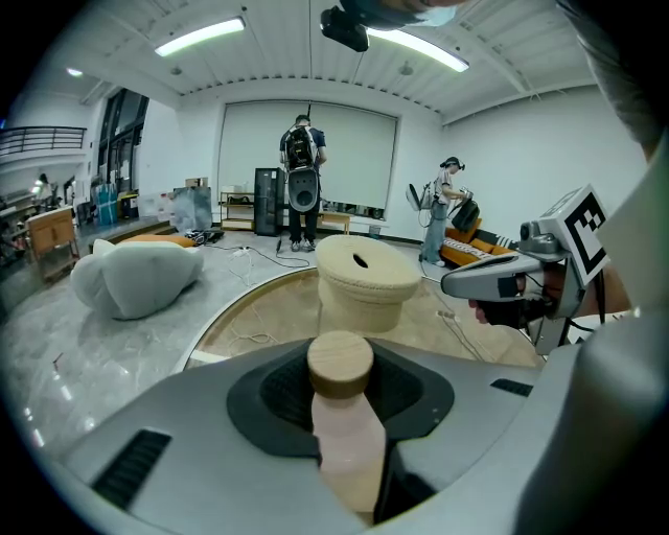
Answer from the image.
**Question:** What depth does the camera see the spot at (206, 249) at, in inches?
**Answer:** 58.2 inches

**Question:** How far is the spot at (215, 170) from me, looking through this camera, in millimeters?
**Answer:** 2511 millimeters

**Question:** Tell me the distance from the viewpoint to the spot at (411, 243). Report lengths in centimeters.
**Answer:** 332.9 centimeters

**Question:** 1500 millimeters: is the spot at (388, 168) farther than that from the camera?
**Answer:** Yes

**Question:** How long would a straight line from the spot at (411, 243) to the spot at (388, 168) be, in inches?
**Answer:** 66.7 inches

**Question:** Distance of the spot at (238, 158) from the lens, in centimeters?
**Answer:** 262.6 centimeters

